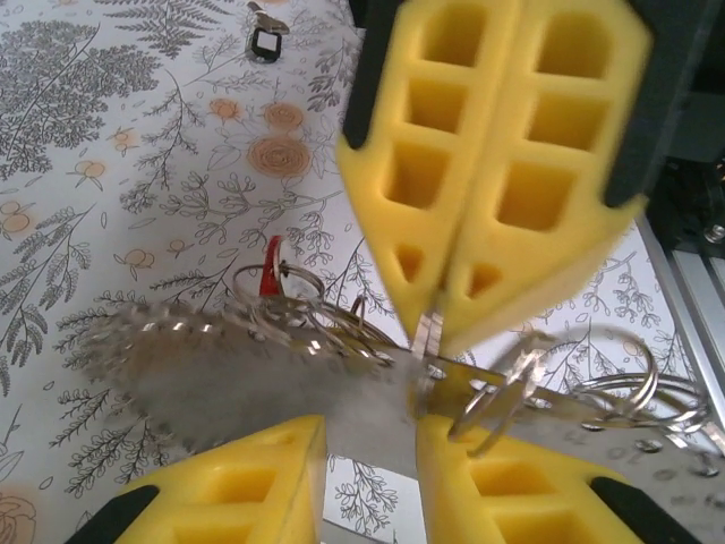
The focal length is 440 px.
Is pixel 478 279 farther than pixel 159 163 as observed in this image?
No

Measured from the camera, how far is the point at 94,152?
251mm

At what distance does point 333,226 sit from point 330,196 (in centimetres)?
2.3

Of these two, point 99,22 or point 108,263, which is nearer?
point 108,263

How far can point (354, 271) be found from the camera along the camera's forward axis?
0.790ft

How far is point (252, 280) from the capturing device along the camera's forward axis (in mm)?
225

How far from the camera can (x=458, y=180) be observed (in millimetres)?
72

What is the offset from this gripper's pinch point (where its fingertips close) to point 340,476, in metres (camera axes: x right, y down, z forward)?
(-0.012, 0.050, 0.088)

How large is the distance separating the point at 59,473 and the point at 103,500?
2.0 centimetres

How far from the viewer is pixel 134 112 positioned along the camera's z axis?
276 mm

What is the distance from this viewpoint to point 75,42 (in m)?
0.302

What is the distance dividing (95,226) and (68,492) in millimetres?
126

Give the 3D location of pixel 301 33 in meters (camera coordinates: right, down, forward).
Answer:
(-0.054, -0.201, 0.369)

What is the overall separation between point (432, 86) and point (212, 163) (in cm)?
22.0

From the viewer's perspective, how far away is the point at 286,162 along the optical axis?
0.913ft

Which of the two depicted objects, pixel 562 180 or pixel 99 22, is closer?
pixel 562 180

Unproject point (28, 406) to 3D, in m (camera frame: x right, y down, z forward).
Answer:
(-0.133, 0.053, 0.172)

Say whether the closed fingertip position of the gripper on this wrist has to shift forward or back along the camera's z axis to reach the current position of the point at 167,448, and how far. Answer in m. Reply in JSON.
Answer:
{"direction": "forward", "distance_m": 0.080}

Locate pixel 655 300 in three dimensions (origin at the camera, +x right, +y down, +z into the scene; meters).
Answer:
(0.182, 0.018, 0.275)

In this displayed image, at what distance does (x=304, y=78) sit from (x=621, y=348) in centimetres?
28.3

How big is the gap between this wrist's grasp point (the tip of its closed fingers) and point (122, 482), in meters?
0.125

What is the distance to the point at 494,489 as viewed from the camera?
7.2cm

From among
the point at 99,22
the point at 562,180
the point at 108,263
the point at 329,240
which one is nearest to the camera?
the point at 562,180

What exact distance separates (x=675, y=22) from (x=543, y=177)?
0.027 m

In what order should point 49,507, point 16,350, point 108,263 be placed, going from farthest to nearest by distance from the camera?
point 108,263 > point 16,350 > point 49,507

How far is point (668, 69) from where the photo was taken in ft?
0.205

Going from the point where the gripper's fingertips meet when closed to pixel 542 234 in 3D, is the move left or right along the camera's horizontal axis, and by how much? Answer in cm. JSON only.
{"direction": "right", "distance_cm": 2.5}
